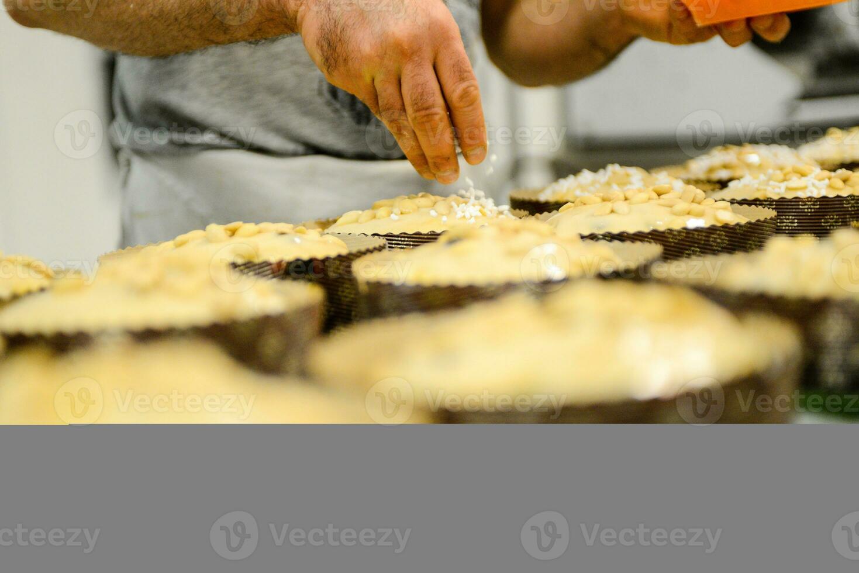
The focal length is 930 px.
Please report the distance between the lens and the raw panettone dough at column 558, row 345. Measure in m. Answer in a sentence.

In camera coordinates, the raw panettone dough at column 558, row 345 has a depth of 0.401 metres.

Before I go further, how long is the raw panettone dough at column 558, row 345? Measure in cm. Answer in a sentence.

Lengthwise, the raw panettone dough at column 558, row 345 comes in at around 21.0 centimetres.

